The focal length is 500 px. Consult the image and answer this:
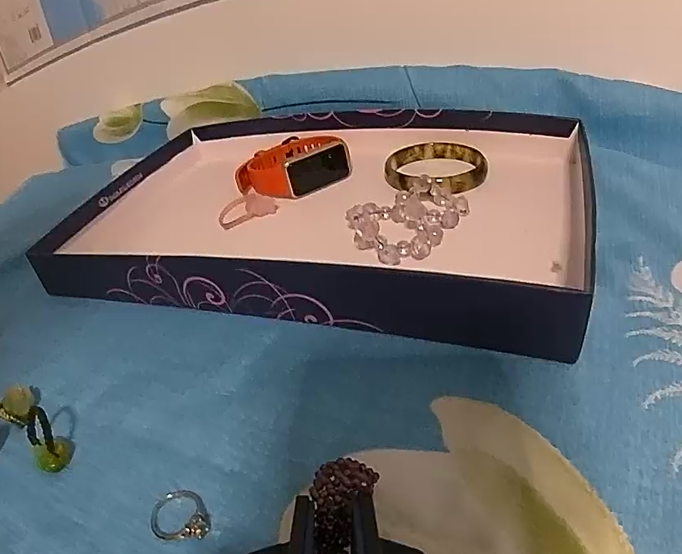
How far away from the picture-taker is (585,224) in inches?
7.65

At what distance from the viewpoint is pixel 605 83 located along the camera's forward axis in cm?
32.1

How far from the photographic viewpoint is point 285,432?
158 mm

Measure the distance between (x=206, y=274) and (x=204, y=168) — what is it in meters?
0.199

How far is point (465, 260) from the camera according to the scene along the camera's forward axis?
219 millimetres

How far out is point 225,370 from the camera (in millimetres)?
188

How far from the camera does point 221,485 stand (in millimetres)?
144

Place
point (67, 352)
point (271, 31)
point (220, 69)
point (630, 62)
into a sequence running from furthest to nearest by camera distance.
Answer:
point (220, 69)
point (271, 31)
point (630, 62)
point (67, 352)

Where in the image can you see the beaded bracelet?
[338, 484]

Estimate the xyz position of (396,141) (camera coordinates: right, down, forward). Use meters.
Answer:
(0.037, -0.093, 0.328)

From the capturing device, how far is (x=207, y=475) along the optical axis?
0.148 m

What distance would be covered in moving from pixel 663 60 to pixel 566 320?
11.57 inches

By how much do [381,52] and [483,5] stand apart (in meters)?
0.097

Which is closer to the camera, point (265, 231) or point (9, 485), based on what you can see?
point (9, 485)

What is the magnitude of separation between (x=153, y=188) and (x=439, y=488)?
1.016ft

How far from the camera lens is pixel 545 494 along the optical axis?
122 millimetres

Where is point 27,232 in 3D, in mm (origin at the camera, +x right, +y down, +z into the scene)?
(-277, -55, 380)
